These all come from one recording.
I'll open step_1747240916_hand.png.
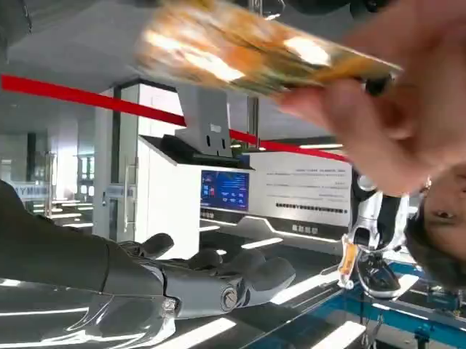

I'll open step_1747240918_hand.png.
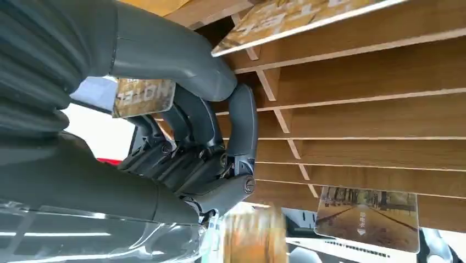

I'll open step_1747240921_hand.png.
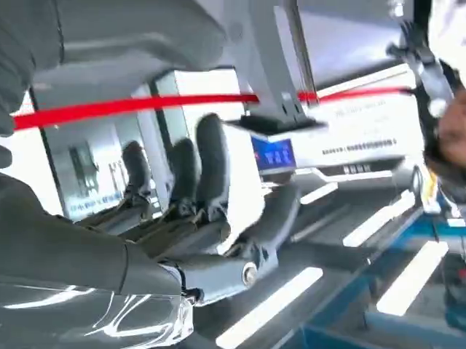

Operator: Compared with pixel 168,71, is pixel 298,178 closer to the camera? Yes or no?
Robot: no
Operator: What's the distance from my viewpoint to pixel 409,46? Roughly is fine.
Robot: approx. 1.7 m
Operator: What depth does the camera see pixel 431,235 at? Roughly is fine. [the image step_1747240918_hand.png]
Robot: approx. 1.4 m
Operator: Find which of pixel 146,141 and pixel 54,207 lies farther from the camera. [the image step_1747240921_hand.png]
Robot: pixel 146,141
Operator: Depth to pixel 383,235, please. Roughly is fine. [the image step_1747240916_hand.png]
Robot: approx. 1.7 m
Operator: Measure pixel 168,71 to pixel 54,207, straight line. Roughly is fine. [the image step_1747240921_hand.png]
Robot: approx. 1.8 m
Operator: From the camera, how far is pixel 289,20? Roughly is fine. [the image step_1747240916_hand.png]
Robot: approx. 2.2 m
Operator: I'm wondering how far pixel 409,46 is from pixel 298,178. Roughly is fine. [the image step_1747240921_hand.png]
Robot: approx. 7.4 m
